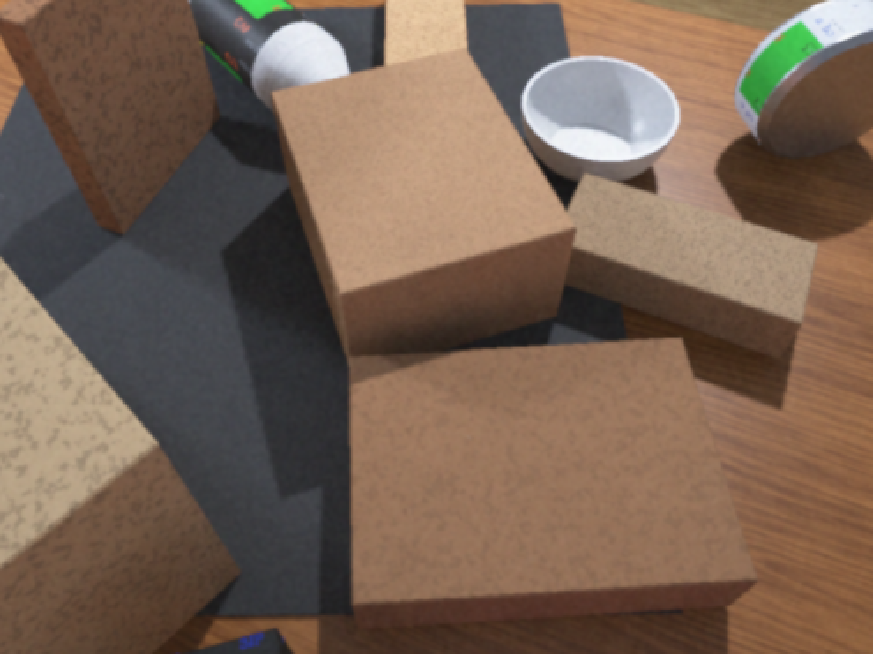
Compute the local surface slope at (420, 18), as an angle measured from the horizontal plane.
0 degrees.
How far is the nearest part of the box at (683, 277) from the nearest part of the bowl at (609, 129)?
0.4 cm.
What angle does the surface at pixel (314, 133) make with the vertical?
90 degrees.
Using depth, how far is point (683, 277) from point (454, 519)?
15.6 cm.
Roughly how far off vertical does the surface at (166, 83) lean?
0 degrees.
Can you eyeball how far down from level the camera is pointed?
57 degrees.
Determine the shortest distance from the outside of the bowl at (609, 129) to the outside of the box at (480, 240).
2.4 cm.
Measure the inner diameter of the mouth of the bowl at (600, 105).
7.9 cm.
